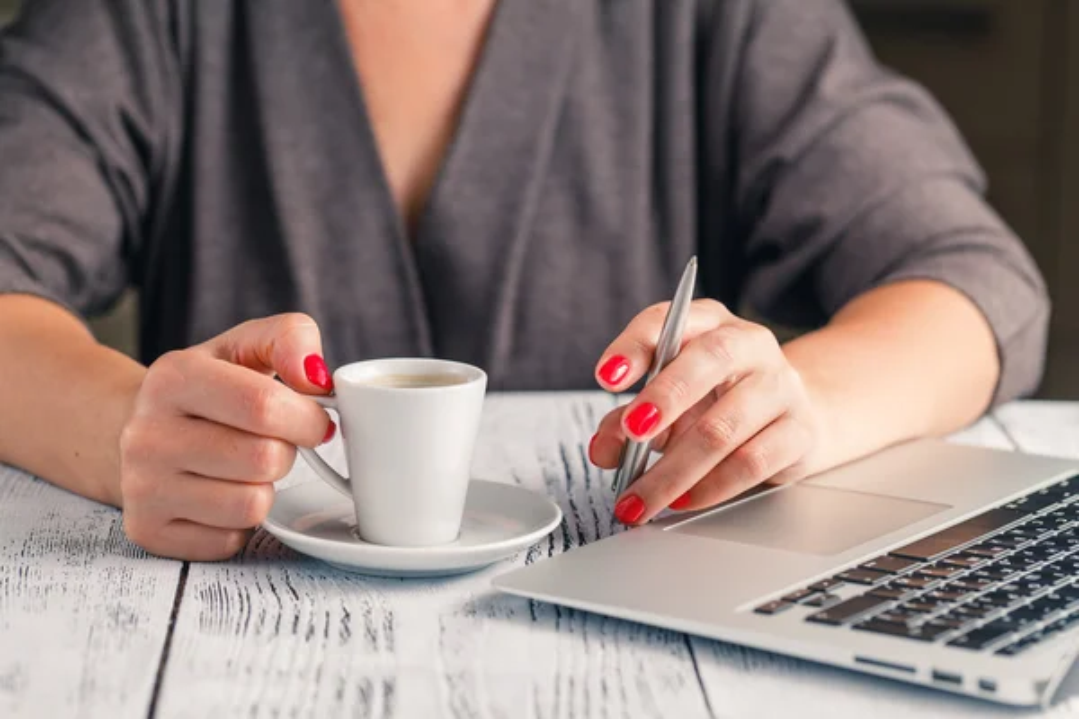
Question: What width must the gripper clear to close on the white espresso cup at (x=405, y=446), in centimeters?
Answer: 6.4 cm

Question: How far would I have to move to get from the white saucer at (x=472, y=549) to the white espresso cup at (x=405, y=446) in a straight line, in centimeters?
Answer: 4.7 cm

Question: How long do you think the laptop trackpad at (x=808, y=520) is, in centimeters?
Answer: 10.8 cm

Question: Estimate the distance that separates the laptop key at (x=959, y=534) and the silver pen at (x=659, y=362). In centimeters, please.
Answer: 13.2 cm

